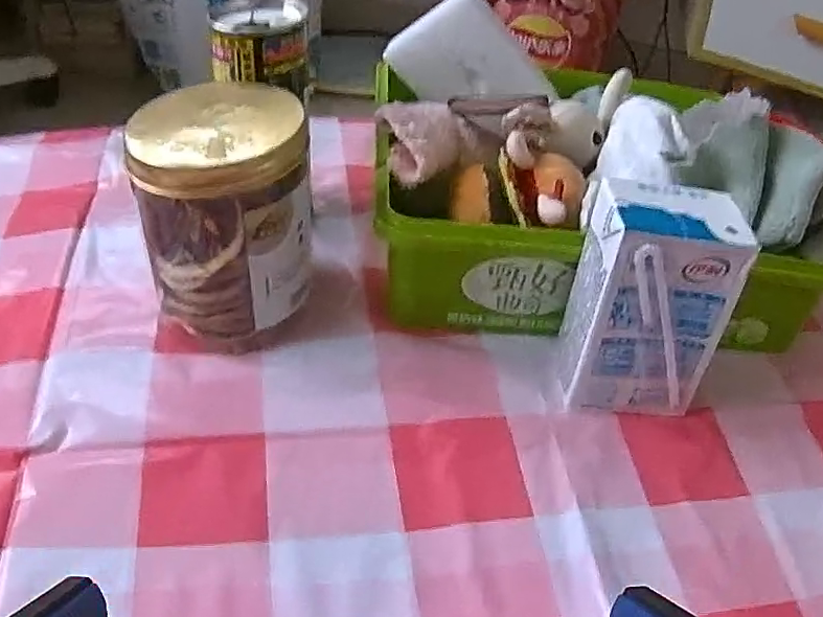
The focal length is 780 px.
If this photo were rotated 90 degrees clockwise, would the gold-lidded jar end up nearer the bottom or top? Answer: top
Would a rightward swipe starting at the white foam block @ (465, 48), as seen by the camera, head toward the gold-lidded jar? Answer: no
